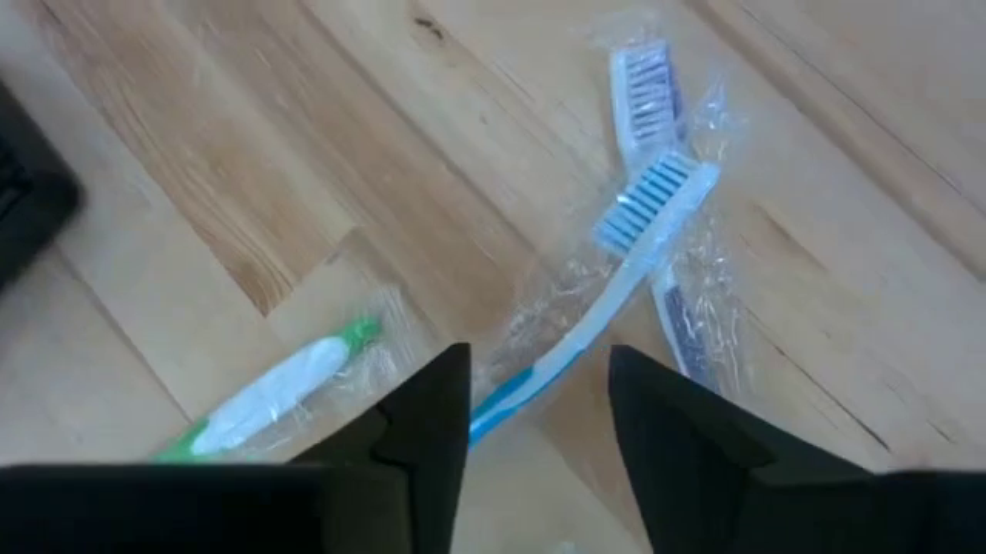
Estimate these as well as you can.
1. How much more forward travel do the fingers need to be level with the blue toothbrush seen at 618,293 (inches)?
roughly 1.3 in
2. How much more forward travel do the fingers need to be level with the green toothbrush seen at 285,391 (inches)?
roughly 1.5 in
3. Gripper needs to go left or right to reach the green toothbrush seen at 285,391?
left
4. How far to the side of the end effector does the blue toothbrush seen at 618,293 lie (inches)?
right 0.9 in
